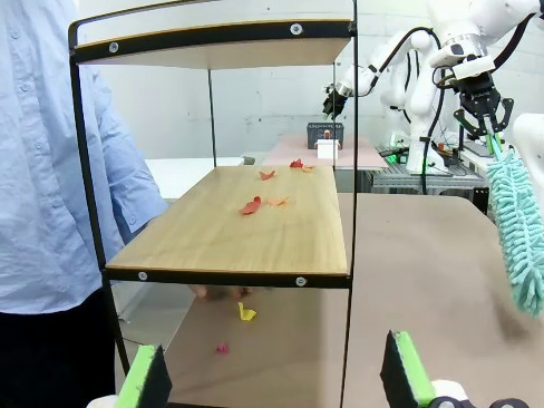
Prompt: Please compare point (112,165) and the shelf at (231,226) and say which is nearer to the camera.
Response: the shelf at (231,226)

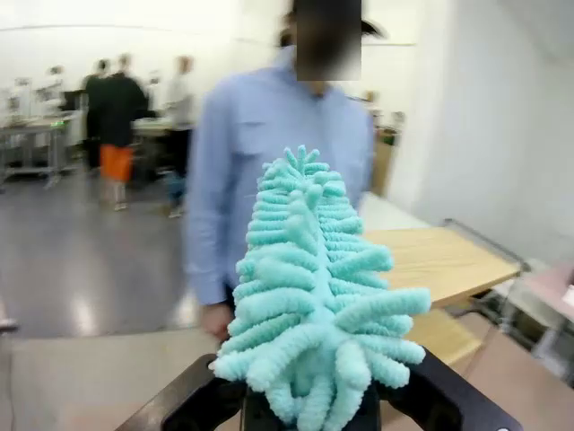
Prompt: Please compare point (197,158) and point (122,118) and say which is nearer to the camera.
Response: point (197,158)

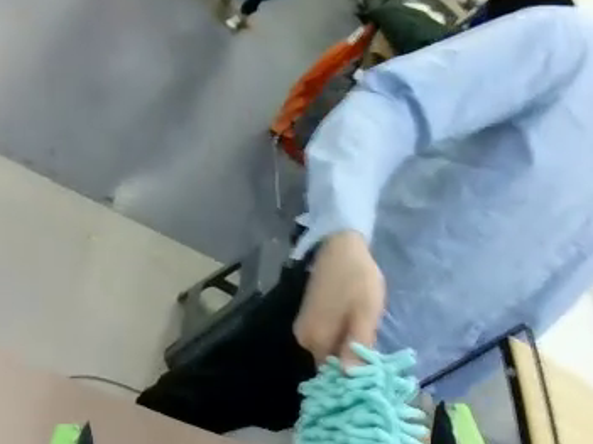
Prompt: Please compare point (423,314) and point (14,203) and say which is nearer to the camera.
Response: point (423,314)

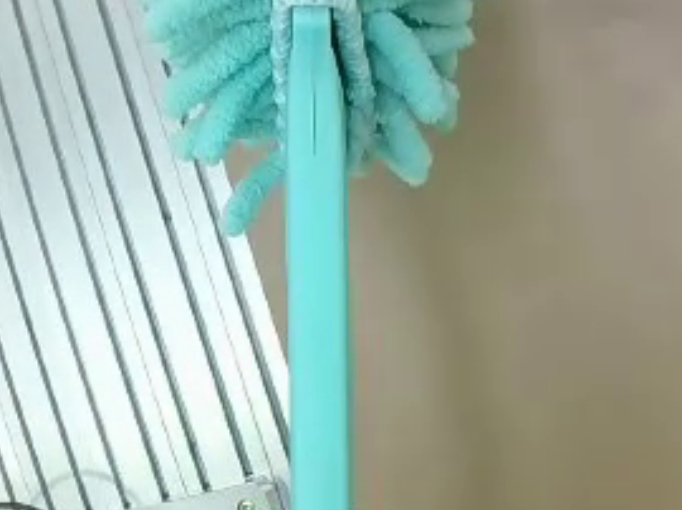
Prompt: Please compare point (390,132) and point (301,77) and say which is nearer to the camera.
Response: point (301,77)

